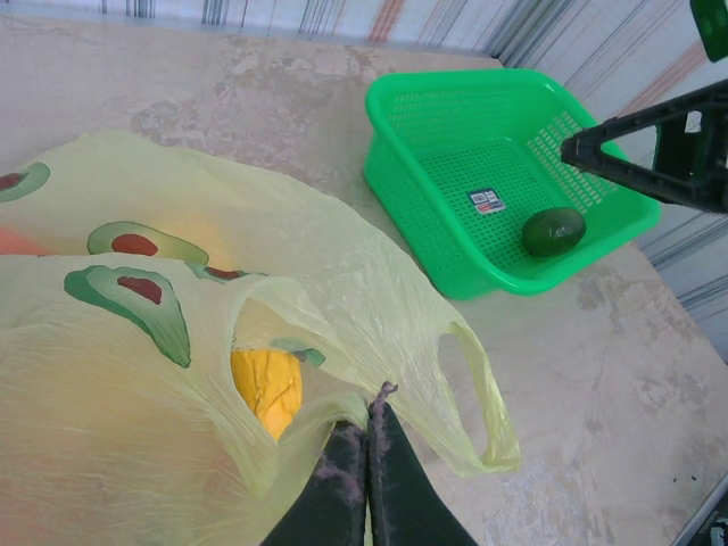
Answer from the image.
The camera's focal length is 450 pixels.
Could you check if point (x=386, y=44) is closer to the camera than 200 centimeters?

Yes

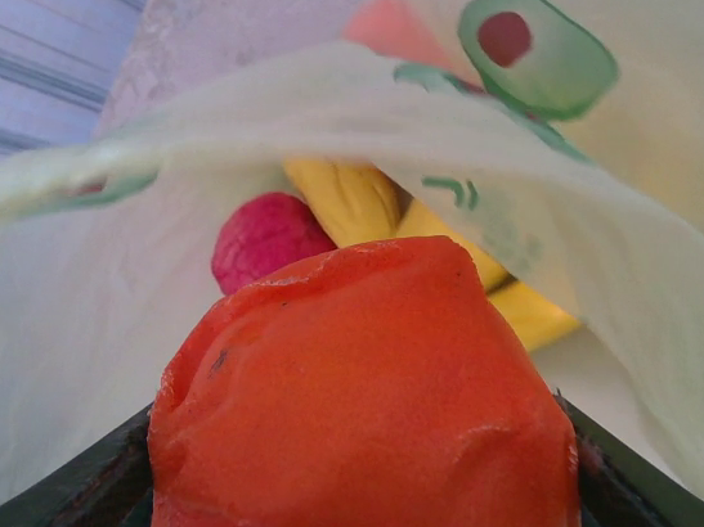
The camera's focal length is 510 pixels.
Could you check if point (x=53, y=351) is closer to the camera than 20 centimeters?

No

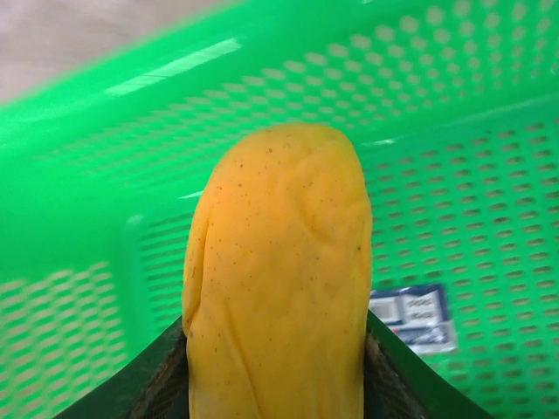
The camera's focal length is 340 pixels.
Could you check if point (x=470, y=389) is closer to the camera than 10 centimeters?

No

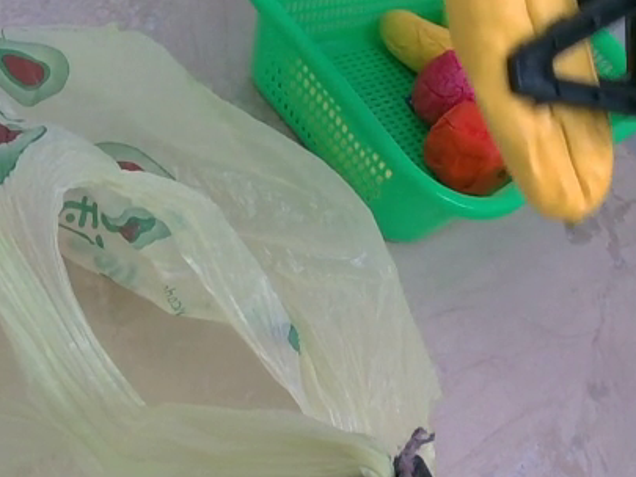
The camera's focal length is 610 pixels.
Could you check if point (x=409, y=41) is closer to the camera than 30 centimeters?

No

